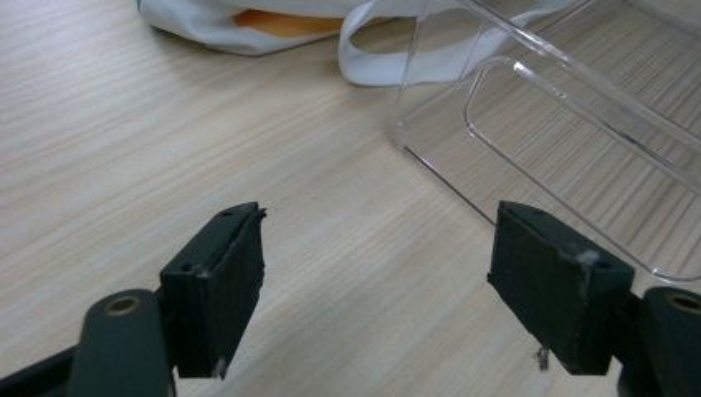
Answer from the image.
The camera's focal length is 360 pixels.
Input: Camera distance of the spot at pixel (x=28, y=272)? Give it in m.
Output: 0.129 metres
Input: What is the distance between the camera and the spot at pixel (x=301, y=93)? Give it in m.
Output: 0.193 metres
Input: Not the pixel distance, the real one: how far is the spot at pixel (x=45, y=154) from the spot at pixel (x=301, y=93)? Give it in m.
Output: 0.120 metres
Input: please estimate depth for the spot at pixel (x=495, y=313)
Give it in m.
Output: 0.137 metres
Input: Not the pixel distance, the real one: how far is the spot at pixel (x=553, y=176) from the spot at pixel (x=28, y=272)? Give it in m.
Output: 0.226 metres
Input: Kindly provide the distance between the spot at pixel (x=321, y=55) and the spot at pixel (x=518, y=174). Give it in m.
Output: 0.129 metres
